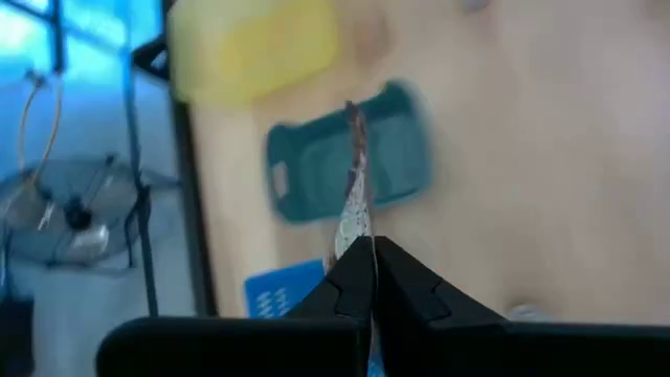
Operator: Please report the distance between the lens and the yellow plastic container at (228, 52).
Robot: About 44.5 cm.
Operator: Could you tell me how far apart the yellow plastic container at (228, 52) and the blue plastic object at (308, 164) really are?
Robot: About 20.3 cm.
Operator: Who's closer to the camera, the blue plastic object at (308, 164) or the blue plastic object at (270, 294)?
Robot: The blue plastic object at (270, 294).
